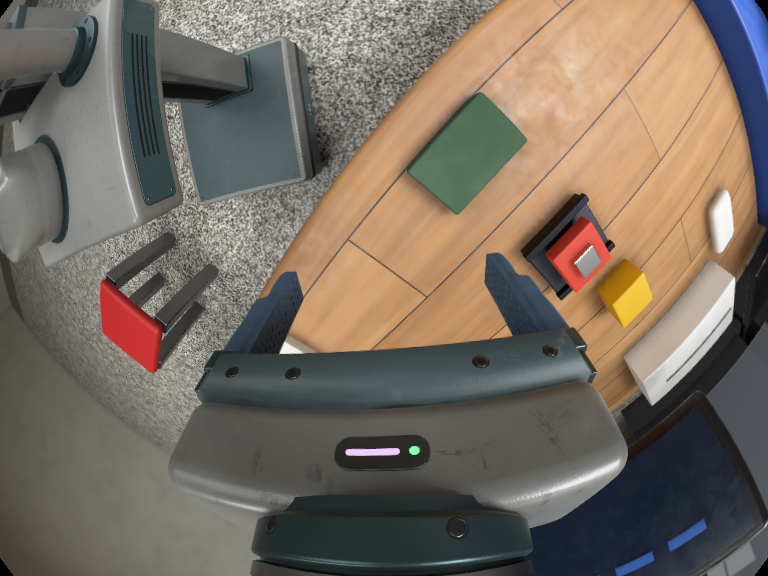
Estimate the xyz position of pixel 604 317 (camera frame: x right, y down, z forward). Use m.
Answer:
(0.419, 0.056, 0.422)

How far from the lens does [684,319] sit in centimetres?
36.2

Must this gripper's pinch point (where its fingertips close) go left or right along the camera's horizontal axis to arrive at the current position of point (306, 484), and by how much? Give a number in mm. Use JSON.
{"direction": "left", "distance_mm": 19}

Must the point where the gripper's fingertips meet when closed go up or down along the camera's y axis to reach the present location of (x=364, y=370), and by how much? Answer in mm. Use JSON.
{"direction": "down", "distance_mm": 28}

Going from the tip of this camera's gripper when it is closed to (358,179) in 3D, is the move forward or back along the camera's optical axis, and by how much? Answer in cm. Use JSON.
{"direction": "forward", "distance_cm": 15.8}

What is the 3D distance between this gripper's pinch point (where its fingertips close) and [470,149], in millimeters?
207

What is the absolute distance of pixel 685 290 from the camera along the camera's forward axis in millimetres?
382

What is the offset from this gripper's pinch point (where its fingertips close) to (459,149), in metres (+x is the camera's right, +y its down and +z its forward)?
(0.079, -0.146, 0.114)

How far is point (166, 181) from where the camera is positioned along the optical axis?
9.53 inches

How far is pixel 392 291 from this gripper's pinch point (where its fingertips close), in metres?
0.237

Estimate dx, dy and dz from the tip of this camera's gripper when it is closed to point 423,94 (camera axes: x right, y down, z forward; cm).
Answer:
(4.1, -21.3, 10.3)

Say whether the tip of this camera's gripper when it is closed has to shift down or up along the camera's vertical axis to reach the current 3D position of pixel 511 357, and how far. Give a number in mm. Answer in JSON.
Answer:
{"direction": "down", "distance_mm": 25}

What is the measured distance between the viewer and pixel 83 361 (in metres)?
1.852

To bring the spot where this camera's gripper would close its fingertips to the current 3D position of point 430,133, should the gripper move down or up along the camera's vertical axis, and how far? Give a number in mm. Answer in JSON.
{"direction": "up", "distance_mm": 172}

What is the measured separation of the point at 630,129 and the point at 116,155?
640 millimetres

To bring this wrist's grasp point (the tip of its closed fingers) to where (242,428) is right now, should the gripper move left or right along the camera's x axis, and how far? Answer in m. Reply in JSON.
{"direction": "left", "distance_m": 0.038}

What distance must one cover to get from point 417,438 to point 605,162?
0.439 meters

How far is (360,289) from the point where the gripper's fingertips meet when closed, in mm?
239

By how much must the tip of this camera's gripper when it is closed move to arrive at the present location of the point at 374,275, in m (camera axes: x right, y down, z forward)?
(-0.017, -0.010, 0.224)

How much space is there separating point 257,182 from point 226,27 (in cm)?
77.2
